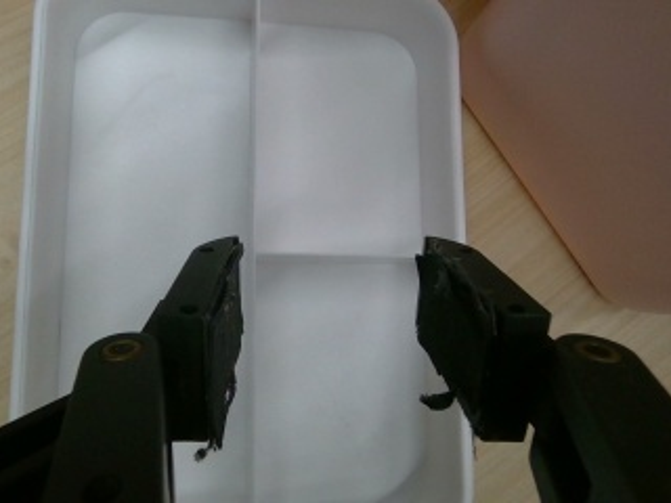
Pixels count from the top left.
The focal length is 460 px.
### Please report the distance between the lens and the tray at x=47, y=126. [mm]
~163 millimeters

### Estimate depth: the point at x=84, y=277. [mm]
~171 millimeters

